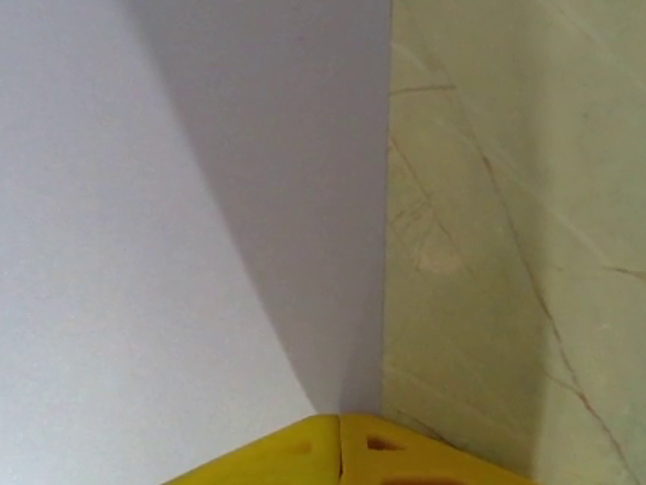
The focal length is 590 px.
Query: In this wrist-cam shot, is the sheet at (85, 163) right of the fingers? Answer yes or no.
Result: no
Query: How far forward of the tool tip is the sheet at (85, 163), along the tool axis, in cm?
Result: 1.1
